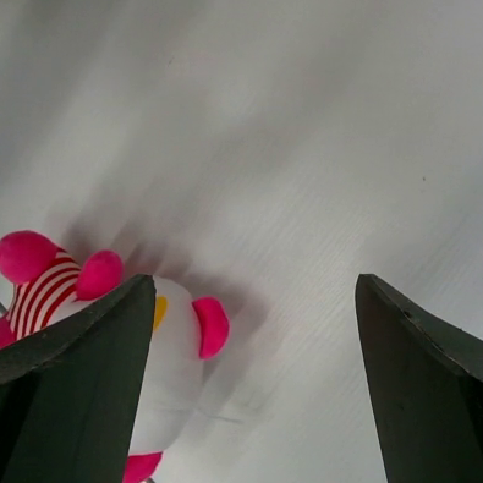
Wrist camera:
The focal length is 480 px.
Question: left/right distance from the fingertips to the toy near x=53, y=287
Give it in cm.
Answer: left: 15.2

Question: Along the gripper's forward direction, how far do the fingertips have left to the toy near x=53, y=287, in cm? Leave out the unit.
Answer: 10.5

